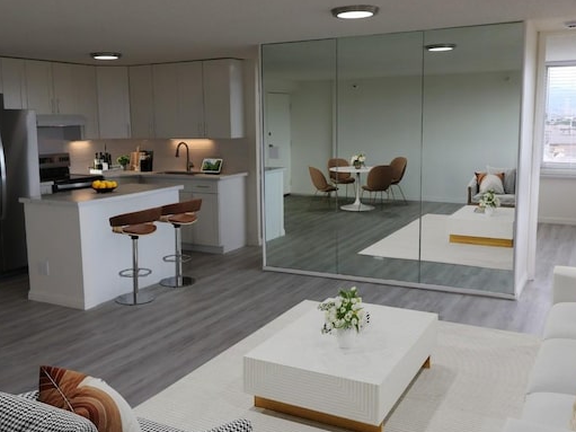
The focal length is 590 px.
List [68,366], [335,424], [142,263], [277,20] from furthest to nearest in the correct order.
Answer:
[142,263], [277,20], [68,366], [335,424]

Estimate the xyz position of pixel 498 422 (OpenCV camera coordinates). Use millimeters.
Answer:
(1144, 1120, 3250)

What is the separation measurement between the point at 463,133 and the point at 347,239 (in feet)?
5.25

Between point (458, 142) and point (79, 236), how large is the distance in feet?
11.6

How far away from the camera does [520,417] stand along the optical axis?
3185 mm

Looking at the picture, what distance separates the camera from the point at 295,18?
473cm

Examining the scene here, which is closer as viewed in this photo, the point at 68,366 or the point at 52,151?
the point at 68,366

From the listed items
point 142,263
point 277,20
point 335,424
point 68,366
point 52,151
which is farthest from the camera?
point 52,151

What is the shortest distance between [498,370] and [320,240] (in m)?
2.74

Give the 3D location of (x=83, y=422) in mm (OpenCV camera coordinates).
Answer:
(-579, 586, 1652)

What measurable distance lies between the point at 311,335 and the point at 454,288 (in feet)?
8.31

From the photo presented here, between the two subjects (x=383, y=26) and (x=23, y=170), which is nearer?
(x=383, y=26)

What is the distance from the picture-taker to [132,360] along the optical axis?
13.5 feet

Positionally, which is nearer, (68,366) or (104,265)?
(68,366)

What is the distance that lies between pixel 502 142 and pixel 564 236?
12.1 ft

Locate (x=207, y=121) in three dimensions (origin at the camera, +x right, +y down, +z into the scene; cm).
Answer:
(-104, -123, 759)

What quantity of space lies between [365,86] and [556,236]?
419 cm

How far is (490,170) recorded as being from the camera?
541 centimetres

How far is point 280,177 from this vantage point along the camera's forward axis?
6.42 m

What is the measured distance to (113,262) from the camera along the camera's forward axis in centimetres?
554

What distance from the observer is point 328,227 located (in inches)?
247

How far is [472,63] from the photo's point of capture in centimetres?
533

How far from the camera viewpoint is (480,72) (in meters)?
5.35
